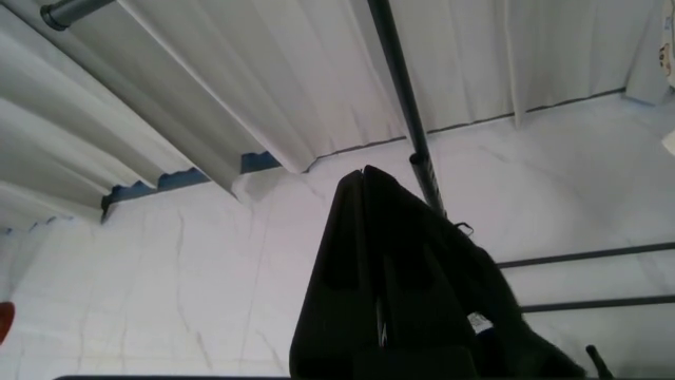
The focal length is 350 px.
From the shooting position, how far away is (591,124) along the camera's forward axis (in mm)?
1181

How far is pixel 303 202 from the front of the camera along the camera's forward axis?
151.8 cm

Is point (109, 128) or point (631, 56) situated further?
point (109, 128)

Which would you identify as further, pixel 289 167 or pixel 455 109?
pixel 289 167

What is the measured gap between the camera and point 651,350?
0.85 m

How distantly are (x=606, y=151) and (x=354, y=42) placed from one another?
0.91 meters

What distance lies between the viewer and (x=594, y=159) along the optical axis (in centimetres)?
112.3

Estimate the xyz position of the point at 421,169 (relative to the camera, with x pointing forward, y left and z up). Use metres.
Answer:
(0.515, -0.133, 0.036)

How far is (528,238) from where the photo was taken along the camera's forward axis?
43.01 inches

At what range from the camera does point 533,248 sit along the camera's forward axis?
1073 mm

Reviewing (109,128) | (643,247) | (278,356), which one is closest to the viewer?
(643,247)

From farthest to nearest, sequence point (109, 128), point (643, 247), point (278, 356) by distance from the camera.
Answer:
point (109, 128)
point (278, 356)
point (643, 247)

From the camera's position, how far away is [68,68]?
1028 millimetres

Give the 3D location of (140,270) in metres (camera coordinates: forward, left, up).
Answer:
(1.685, 0.948, -0.382)

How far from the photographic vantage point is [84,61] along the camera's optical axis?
1.02m

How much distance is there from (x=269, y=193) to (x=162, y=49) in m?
0.74

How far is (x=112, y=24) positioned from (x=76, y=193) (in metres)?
1.36

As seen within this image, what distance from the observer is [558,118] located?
1239 mm

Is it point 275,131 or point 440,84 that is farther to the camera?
point 275,131

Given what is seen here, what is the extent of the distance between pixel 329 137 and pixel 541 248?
0.89m

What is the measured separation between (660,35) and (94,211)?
8.542ft

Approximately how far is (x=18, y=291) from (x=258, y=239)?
1629 millimetres

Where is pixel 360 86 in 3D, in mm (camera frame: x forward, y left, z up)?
(1173, -93, 367)
